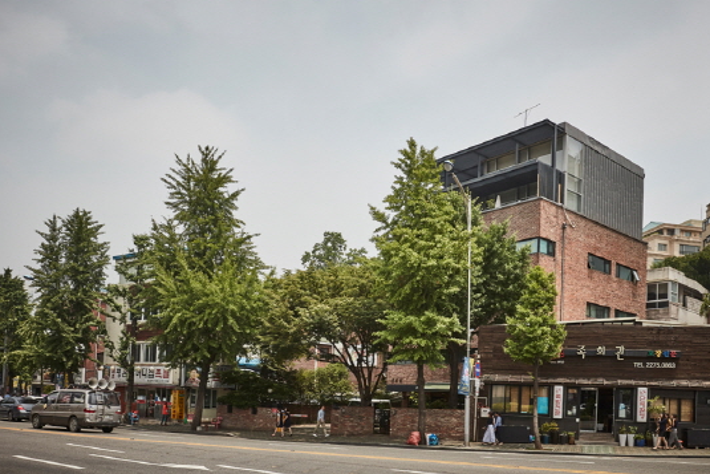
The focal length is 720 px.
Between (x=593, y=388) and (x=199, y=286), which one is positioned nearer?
(x=593, y=388)

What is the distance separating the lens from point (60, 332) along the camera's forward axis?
6337cm

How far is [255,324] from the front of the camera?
45.7 m

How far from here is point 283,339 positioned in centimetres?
4443

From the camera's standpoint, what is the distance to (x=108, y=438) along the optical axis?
90.2 ft

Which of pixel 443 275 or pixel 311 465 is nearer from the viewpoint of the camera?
pixel 311 465

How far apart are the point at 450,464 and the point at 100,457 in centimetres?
941

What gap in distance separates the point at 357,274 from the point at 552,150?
18942 mm

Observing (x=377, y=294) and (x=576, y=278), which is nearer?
(x=377, y=294)

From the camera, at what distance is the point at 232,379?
4922 centimetres

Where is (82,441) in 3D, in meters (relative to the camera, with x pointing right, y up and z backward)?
(-9.45, -7.10, -25.27)

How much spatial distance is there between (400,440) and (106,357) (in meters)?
47.3

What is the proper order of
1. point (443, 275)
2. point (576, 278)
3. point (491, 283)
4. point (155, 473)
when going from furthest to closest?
point (576, 278) > point (491, 283) > point (443, 275) > point (155, 473)

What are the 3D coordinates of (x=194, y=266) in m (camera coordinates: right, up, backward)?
(-10.48, -1.90, -47.11)

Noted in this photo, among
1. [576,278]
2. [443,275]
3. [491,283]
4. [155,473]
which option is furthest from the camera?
[576,278]

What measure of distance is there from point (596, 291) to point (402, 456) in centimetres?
3502

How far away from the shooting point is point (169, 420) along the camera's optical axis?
56.9 m

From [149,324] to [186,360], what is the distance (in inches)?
146

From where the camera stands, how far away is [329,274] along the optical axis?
46.5 metres

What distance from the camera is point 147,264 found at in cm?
5120

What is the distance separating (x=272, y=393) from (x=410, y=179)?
1837cm

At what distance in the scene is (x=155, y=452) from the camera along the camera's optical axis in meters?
21.4

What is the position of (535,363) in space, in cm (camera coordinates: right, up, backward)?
(855, -597, -3373)
